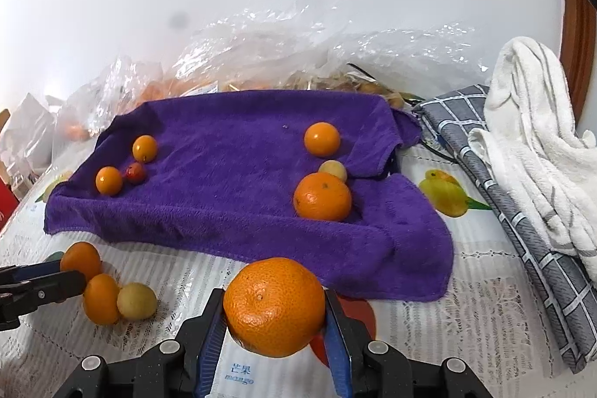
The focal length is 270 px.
Between the big orange mandarin at (274, 300) and the purple terry towel at (228, 168), which is nearer the lens? Answer: big orange mandarin
the big orange mandarin at (274, 300), width
(in cm) Just the number. Answer: 4.0
How far is the big orange mandarin at (274, 300) away from the small red fruit at (136, 174), in cm? Just the number. Answer: 22.6
Which is nearest the camera out of the small pale yellow fruit at (136, 301) and the small red fruit at (136, 174)? Answer: small pale yellow fruit
